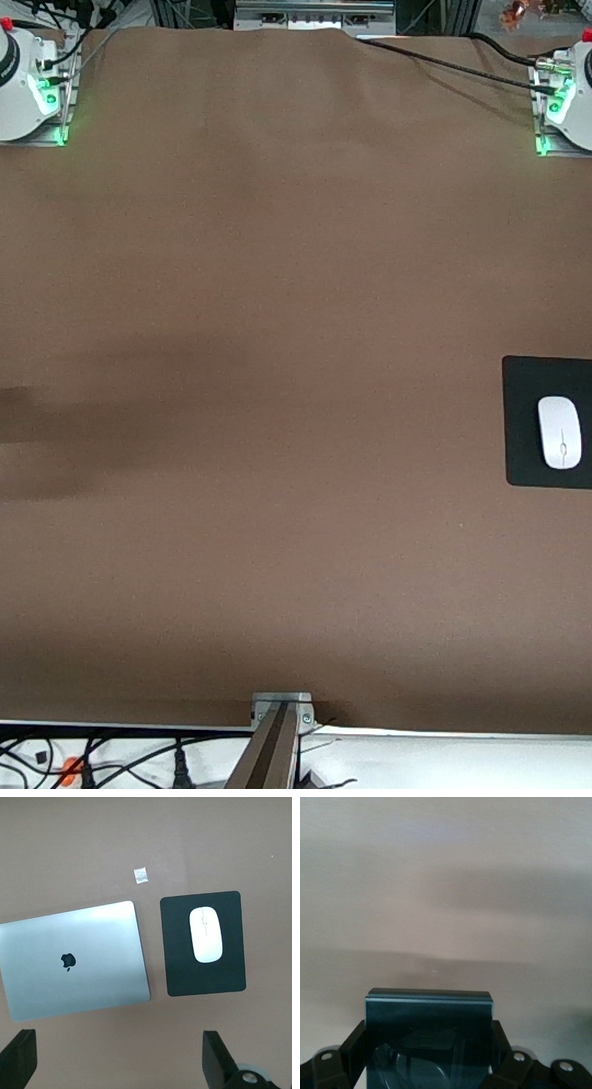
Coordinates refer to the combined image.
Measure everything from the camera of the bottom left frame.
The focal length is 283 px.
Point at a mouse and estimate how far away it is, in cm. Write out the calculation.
Location: (207, 934)
Endpoints: (202, 907), (210, 962)
Apparent size = sqrt((210 - 202)^2 + (962 - 907)^2) = 56 px
Real size: about 11.5 cm
Depth = focal length * real size / apparent size = 283 * 11.5 / 56 = 58.1 cm
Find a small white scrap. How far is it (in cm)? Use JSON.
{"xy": [140, 876], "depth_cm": 57.6}
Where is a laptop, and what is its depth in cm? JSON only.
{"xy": [70, 960], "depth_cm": 58.5}
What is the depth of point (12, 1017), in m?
0.606
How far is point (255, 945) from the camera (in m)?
0.576
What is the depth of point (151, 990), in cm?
59.3
